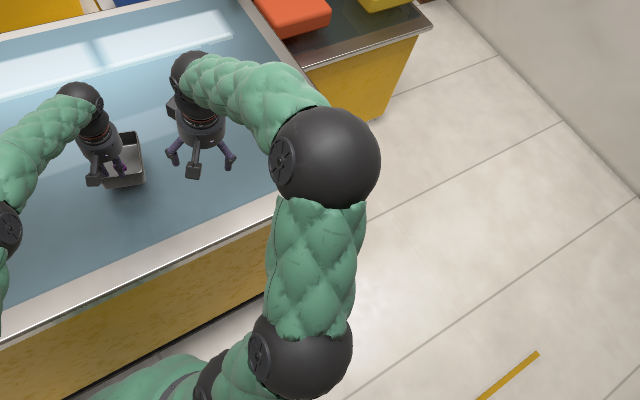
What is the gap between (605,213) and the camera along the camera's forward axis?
7.989ft

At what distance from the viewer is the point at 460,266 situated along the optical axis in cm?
212.1

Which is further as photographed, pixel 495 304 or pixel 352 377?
pixel 495 304

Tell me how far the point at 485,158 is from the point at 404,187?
21.74 inches

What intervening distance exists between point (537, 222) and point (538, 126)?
0.685m

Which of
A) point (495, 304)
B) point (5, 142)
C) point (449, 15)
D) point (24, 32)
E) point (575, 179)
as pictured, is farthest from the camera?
point (449, 15)

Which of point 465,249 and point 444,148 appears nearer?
point 465,249

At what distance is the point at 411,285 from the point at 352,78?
3.209ft

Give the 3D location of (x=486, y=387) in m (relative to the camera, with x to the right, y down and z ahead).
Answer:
(0.701, 0.790, 1.864)

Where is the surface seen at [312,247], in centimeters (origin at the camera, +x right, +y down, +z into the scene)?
(-0.6, 4.1, 38.2)

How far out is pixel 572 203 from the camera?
7.970 feet

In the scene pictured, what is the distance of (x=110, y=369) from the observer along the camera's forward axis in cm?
157.0

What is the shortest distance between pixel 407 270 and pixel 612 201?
4.412 ft

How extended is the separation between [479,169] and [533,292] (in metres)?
0.701

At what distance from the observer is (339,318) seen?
41.5cm

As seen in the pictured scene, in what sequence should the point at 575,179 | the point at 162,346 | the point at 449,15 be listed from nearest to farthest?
the point at 162,346 < the point at 575,179 < the point at 449,15

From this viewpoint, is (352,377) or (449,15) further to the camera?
(449,15)

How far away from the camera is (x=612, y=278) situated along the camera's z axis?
223.7 cm

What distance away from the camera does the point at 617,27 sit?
2.277 m

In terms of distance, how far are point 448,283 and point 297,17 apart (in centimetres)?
133.6

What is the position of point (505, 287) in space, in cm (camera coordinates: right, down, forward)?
(88.4, 41.7, 210.8)

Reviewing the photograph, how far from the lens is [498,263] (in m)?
2.165

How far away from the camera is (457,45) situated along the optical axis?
291.1 cm
